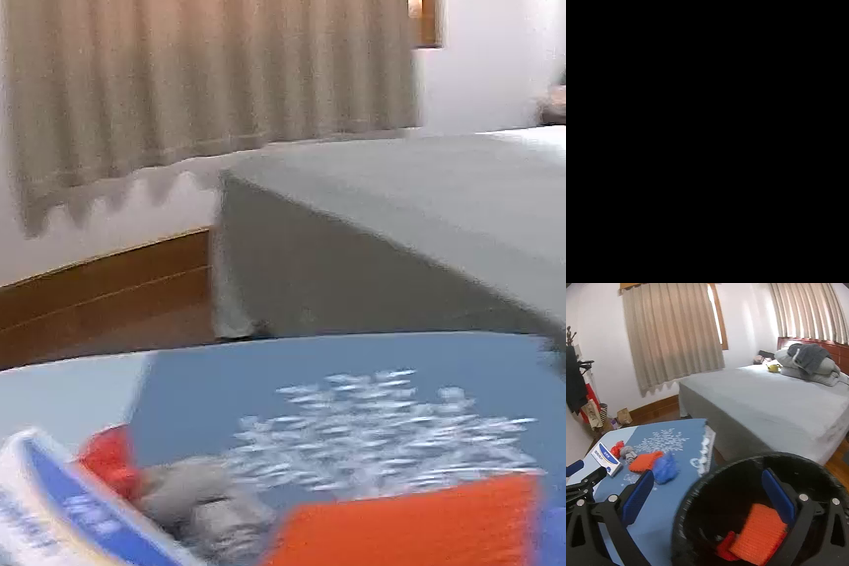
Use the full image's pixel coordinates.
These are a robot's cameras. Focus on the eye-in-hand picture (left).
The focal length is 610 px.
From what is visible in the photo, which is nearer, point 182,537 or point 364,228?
point 182,537

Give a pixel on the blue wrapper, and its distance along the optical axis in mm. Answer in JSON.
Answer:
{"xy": [565, 564], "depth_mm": 199}

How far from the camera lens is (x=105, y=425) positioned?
1.409ft

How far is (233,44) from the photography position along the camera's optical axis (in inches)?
82.02

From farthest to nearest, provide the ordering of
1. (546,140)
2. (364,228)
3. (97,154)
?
(97,154)
(546,140)
(364,228)

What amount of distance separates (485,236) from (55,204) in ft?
5.413

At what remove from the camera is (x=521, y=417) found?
37.4 cm

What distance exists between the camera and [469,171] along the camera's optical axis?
53.33 inches

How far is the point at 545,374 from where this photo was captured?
0.422 meters

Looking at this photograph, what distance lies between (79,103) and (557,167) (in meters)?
1.495

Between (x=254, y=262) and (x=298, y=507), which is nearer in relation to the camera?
(x=298, y=507)

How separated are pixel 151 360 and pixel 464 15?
256.3 cm

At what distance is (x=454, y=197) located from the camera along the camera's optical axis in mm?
1131

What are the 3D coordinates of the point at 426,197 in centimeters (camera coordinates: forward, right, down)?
(112.9, 26.6, -16.8)

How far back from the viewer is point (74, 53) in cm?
186.6

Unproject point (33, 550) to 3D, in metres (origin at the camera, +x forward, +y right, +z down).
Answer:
(0.221, -0.109, 0.104)

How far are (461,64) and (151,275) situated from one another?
1637mm

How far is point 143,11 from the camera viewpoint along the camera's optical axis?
192.5cm
